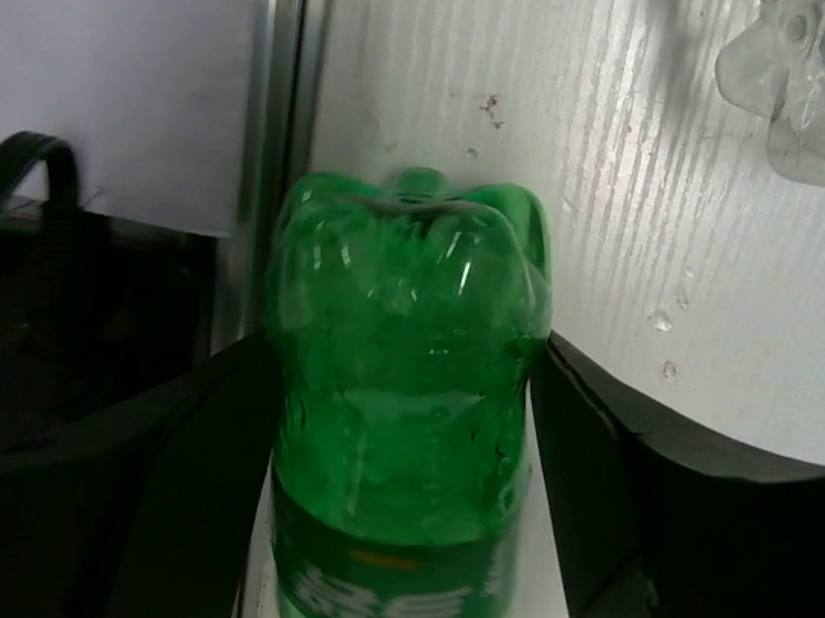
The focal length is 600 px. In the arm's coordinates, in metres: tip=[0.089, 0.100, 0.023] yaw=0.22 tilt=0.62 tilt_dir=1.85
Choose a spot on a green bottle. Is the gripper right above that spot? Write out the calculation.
Green bottle: pixel (409, 289)
Spot straight below the gripper: (406, 337)
Offset right in the picture ≈ 0.003 m
Offset up in the picture ≈ 0.023 m
Picture right, in the arm's axes = (cos(yaw), sin(yaw)) = (cos(0.22), sin(0.22)) = (0.976, 0.218)
Picture up, in the arm's axes = (-sin(yaw), cos(yaw)) = (-0.218, 0.976)
Move = offset right × picture right + offset up × picture up = 0.003 × (0.976, 0.218) + 0.023 × (-0.218, 0.976) = (-0.002, 0.023) m
New position = tip + move = (0.089, 0.100) + (-0.002, 0.023) = (0.087, 0.123) m
Length of the move = √((-0.002)² + 0.023²) = 0.023 m
Lined up (within 0.02 m)? 0.023 ≥ 0.02, so no
